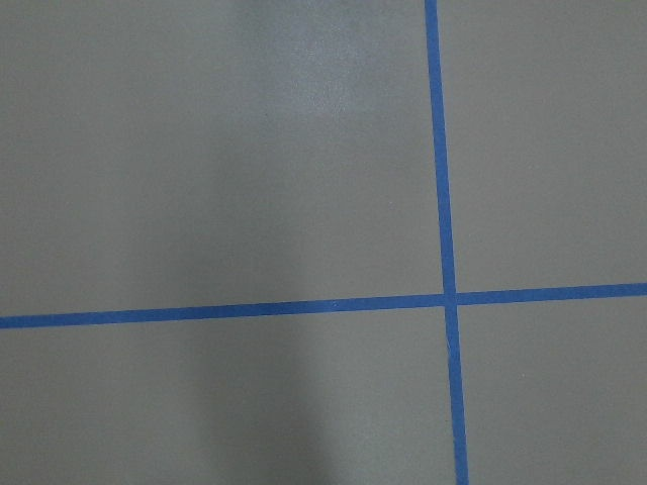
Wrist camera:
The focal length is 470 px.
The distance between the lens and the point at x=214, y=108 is 39 cm.
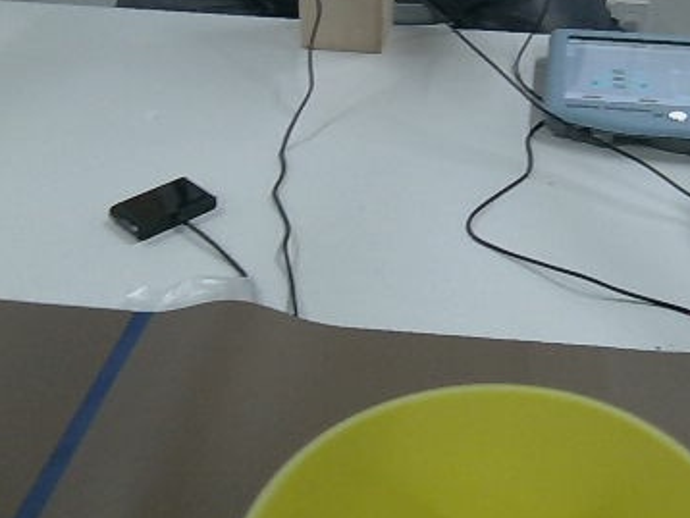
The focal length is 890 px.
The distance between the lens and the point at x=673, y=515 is 14 cm.
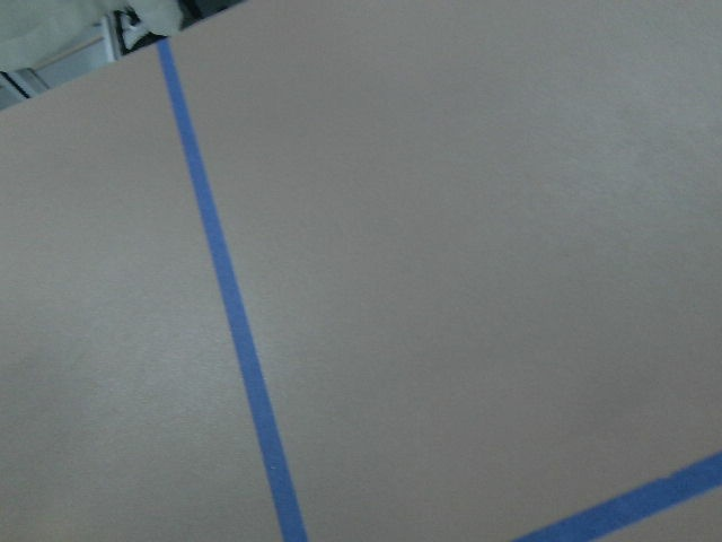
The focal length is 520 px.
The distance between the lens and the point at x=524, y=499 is 21 cm.
